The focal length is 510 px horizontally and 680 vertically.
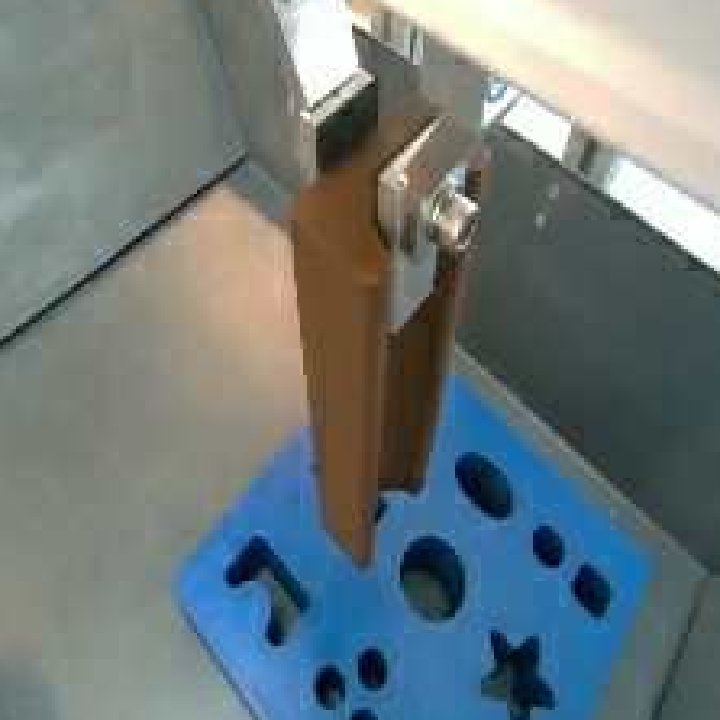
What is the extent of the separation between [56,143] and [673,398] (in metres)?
0.536

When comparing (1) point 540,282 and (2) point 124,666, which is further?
(1) point 540,282

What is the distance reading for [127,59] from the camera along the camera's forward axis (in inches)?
18.91

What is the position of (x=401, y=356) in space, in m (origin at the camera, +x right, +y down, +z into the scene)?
(0.014, -0.001, 0.175)

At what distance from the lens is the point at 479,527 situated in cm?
34.6

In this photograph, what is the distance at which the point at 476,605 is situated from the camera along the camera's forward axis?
0.322 metres

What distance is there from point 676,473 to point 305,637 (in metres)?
0.292

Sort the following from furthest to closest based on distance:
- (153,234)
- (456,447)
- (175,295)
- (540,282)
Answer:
(153,234)
(175,295)
(540,282)
(456,447)

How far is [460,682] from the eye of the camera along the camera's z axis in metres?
0.300

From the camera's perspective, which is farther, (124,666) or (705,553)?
(705,553)

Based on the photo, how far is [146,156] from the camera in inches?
19.87

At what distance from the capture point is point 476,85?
10.1 cm

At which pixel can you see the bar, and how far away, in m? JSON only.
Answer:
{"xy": [360, 350], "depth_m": 0.134}

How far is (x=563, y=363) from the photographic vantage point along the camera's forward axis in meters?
0.418

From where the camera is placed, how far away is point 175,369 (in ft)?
1.457

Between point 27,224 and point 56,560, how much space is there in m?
0.232

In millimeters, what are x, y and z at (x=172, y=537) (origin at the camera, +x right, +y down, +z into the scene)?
(-142, 101, 375)

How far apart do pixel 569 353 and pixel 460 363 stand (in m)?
0.099

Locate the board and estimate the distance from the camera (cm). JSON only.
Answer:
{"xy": [263, 657], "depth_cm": 29.7}
